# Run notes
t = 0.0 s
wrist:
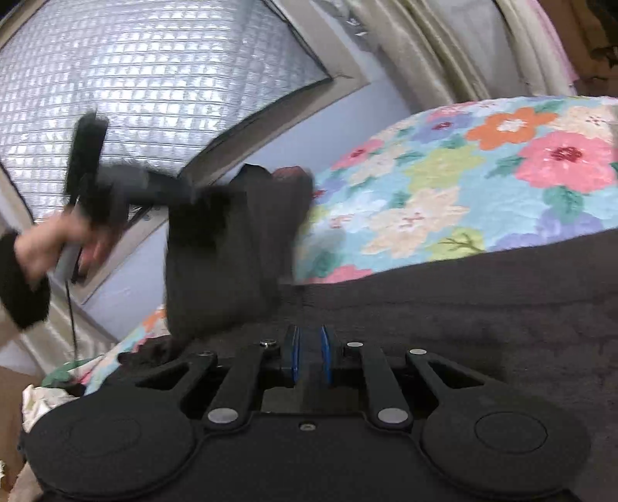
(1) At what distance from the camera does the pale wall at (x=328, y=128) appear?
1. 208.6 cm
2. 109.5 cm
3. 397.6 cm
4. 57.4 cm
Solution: 2.
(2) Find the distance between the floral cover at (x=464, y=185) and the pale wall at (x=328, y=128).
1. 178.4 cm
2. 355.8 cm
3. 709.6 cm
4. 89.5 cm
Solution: 4.
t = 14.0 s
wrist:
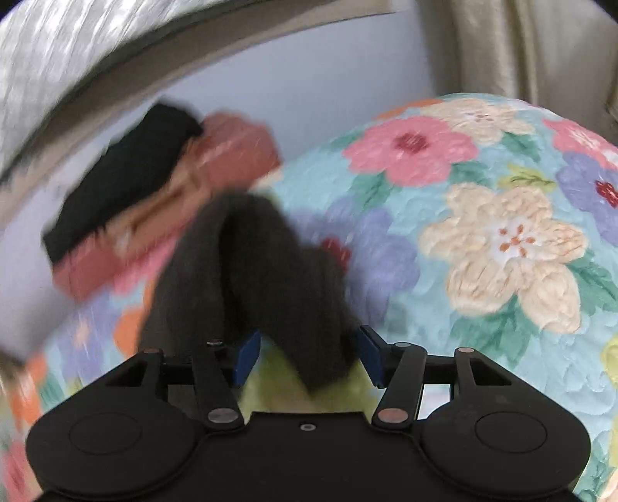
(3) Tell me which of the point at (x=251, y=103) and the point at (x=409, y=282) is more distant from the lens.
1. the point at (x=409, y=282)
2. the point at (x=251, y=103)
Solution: 2.
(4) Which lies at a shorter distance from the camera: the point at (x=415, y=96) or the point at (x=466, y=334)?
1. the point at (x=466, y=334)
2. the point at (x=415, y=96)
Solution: 1.
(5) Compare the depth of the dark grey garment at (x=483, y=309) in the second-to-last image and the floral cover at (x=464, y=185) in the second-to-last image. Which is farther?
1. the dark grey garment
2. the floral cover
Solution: 2.
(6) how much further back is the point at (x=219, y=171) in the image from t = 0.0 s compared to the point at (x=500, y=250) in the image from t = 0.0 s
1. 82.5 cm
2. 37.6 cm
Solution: 1.
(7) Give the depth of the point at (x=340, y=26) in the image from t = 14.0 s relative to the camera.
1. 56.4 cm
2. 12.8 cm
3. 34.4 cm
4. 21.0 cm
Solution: 1.
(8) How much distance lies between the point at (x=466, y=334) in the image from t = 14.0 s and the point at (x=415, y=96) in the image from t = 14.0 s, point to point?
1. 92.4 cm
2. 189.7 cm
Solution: 1.
